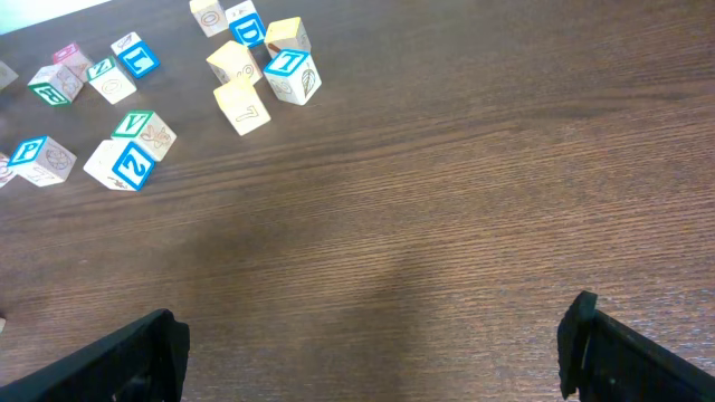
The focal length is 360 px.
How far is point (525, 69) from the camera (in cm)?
26.6
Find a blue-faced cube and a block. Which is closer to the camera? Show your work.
Blue-faced cube: at (130, 48), depth ≈ 37.8 cm
Block: at (40, 162), depth ≈ 31.0 cm
Depths: 31.0 < 37.8
Closer to the camera: block
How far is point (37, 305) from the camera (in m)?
0.257
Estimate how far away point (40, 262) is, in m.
0.279
